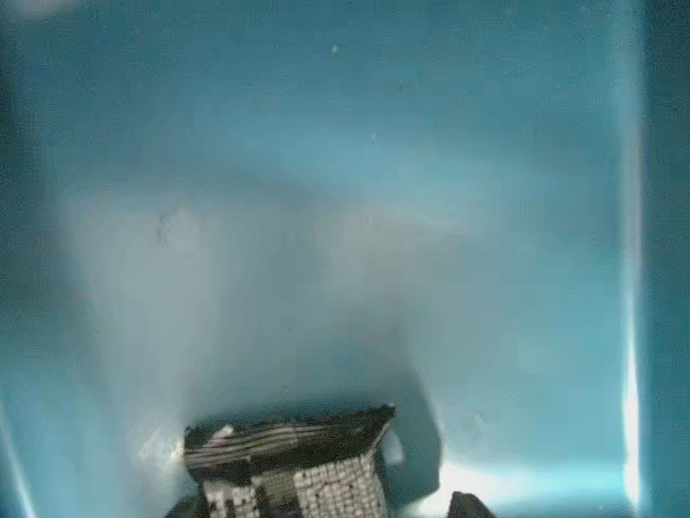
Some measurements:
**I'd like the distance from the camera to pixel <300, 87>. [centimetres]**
About 9.7 centimetres.

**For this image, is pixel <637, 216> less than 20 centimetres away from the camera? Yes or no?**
Yes

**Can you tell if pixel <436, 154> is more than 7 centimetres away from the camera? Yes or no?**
Yes

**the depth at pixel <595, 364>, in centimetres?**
11.5 centimetres.

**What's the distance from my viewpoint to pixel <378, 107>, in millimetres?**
I'd say 101 millimetres.

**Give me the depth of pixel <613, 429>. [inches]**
Depth: 4.6 inches.

